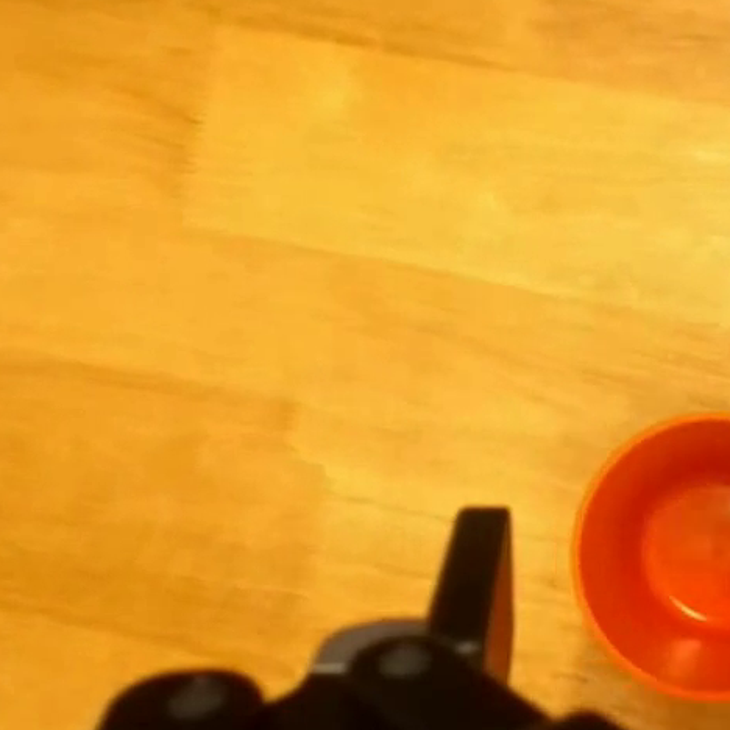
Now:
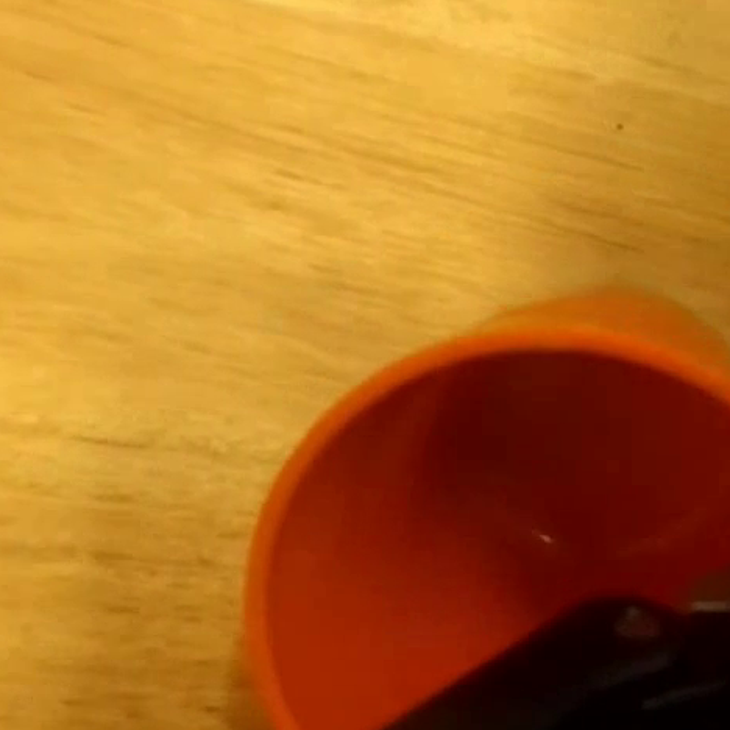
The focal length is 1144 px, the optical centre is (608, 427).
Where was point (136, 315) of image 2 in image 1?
[467, 457]
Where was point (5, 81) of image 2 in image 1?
[416, 337]
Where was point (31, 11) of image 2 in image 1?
[430, 301]
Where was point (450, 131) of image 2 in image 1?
[635, 359]
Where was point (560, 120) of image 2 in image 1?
[698, 351]
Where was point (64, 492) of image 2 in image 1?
[428, 545]
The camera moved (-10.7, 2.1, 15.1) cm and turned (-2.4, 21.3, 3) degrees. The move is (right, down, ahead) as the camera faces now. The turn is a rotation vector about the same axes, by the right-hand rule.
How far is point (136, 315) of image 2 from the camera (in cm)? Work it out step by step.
In image 1: (467, 457)
Lens distortion: small
Corrected for the turn = (467, 457) rotated by (2.4, -21.3, -3) degrees = (-8, 430)
Parallax in x = -8 - 136 = -144 px
Pixels from centre = -8 - 608 = -616 px
Depth = (focal length · move right - pixels from centre · move ahead) / parallax = (1144 · (-10.7) - (-616) · 15.1) / (-144) = (-12240.8 - (-9301.6)) / (-144) = -2939.2 / (-144) = 20.4 cm
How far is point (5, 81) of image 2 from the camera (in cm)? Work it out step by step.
In image 1: (416, 337)
Lens distortion: small
Corrected for the turn = (416, 337) rotated by (2.4, -21.3, -3) degrees = (-84, 295)
Parallax in y = 295 - 81 = 214 px
Pixels from centre = 295 - 427 = -132 px
Depth = (focal length · move down - pixels from centre · move ahead) / parallax = (1144 · 2.1 - (-132) · 15.1) / 214 = (2402.4 - (-1993.2)) / 214 = 4395.6 / 214 = 20.5 cm
